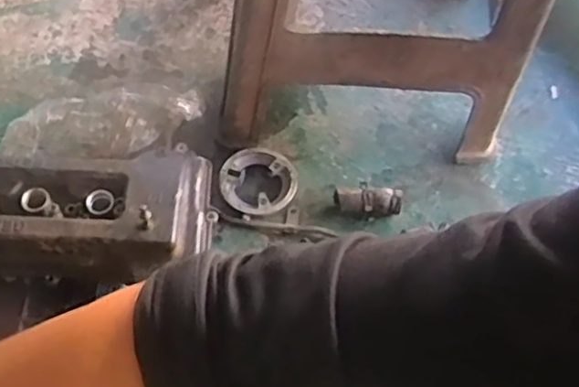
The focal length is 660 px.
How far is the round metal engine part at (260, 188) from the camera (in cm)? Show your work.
Edges: (218, 182), (297, 182)
Actual size ≈ 12.7 cm
Size in the image = 297 - 218 = 79 px
Depth = focal length · actual size / size in the image = 660 · 12.7 / 79 = 106.1 cm
